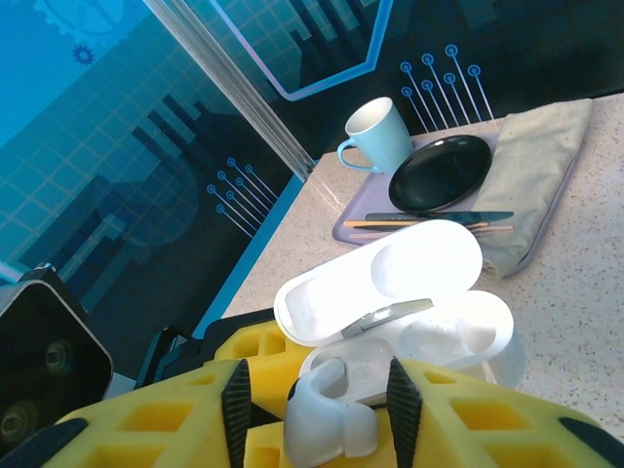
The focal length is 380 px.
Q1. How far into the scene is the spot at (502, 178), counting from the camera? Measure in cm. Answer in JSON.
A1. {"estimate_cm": 46.0}

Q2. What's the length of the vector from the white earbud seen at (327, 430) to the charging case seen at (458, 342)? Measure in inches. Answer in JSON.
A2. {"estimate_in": 1.5}

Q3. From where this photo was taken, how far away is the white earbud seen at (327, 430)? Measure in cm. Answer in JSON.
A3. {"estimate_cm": 9.2}

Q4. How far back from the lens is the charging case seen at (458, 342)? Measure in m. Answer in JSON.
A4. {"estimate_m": 0.096}

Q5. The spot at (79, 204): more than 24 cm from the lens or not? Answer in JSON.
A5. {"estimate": true}

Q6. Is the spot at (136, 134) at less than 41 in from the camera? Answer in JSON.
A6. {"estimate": true}

